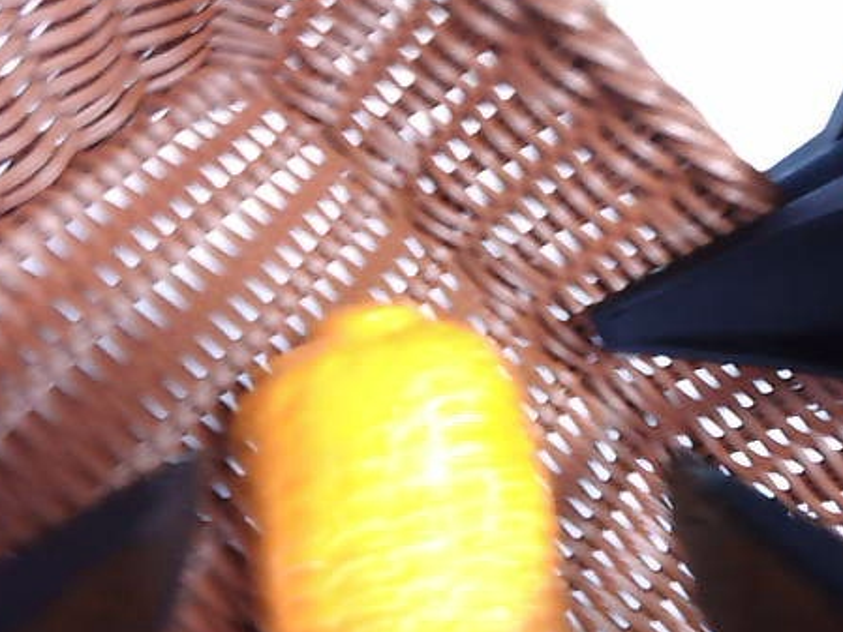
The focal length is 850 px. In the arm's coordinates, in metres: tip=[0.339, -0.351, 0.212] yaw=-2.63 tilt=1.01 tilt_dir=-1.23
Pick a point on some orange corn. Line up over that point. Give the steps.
Orange corn: pixel (406, 569)
Going straight down, the gripper lands at: (387, 557)
Offset right in the picture ≈ 0.003 m
Offset up in the picture ≈ -0.002 m
Picture right, in the arm's axes = (cos(yaw), sin(yaw)) = (cos(-2.63), sin(-2.63)) = (-0.872, -0.490)
Picture up, in the arm's axes = (-sin(yaw), cos(yaw)) = (0.490, -0.872)
Move = offset right × picture right + offset up × picture up = 0.003 × (-0.872, -0.490) + (-0.002) × (0.490, -0.872) = (-0.004, 0.000) m
New position = tip + move = (0.339, -0.351) + (-0.004, 0.000) = (0.335, -0.351) m
Length of the move = √((-0.004)² + 0.000²) = 0.004 m
Lined up before the move (within 0.02 m)? 0.004 < 0.02, so yes
